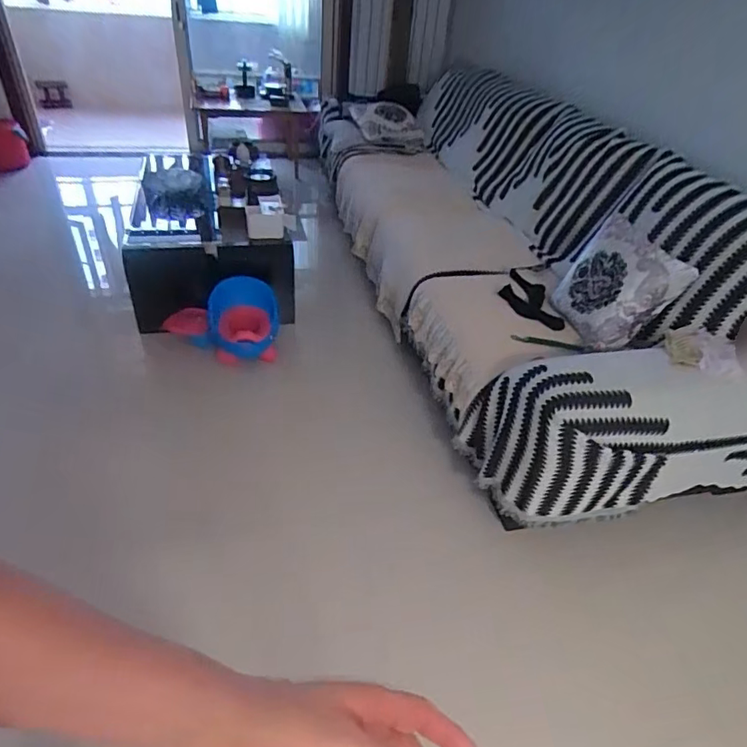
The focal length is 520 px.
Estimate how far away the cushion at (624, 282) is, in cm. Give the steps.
Opposite edges: (662, 249), (584, 347)
Actual size ≈ 41.0 cm
Size in pixels = √((662 − 584)² + (347 − 249)²) = 125 px
Distance from the camera = focal length × actual size ÷ size in pixels = 520 × 41.0 ÷ 125 = 170.6 cm
